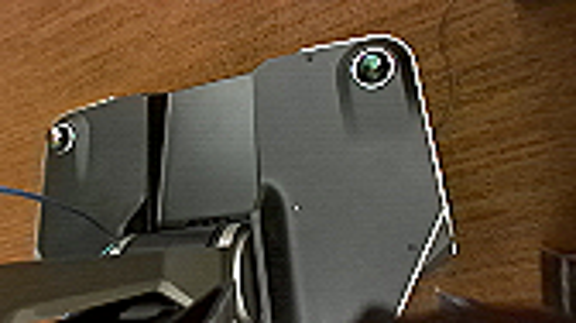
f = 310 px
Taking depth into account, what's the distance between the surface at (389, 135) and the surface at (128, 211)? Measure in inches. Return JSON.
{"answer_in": 16.1}
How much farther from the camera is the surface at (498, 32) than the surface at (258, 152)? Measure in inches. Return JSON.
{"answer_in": 6.7}
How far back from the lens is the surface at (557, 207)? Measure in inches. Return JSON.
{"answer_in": 22.1}
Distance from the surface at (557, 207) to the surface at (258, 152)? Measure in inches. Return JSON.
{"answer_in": 21.8}
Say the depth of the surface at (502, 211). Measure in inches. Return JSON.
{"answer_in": 23.2}
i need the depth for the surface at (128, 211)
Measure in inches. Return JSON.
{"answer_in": 19.3}
